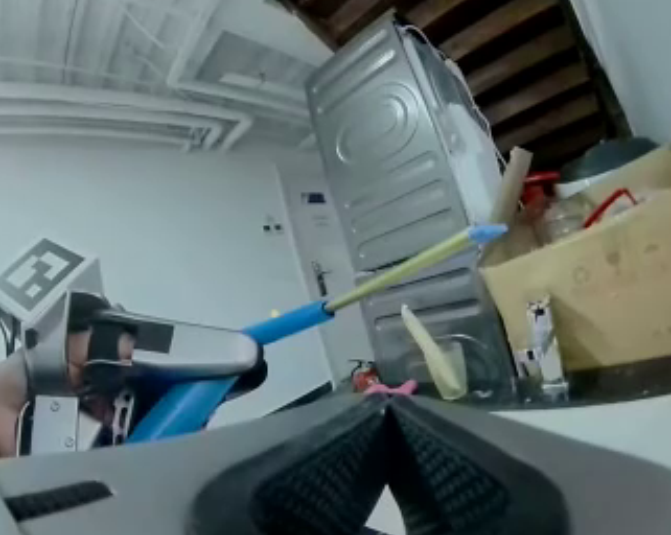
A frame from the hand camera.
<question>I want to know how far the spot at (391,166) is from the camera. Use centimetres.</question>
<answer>About 96.1 centimetres</answer>
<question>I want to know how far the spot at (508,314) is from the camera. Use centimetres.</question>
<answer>About 54.6 centimetres</answer>
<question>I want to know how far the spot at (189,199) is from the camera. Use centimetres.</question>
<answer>About 228.3 centimetres</answer>
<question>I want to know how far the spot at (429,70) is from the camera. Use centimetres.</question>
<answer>About 91.2 centimetres</answer>
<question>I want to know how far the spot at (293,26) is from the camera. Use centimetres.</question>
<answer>About 155.1 centimetres</answer>
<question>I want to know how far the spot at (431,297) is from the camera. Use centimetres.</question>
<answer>About 93.6 centimetres</answer>
